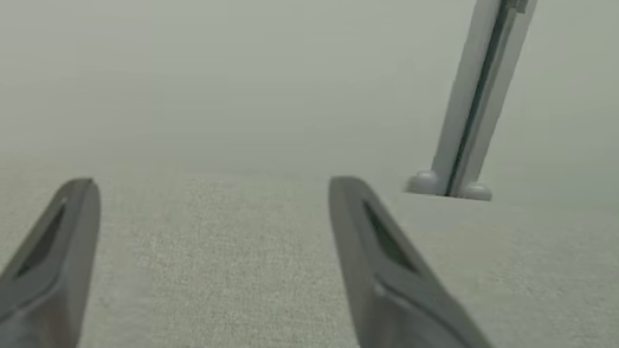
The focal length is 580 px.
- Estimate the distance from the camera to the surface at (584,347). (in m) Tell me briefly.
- Somewhere near 0.34 metres.
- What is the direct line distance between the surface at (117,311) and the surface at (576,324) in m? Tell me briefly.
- Around 0.26 metres, point to point.
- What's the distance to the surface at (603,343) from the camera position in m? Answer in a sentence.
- It's roughly 0.34 metres from the lens.
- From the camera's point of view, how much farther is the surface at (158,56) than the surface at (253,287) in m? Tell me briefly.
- 0.40 metres behind.
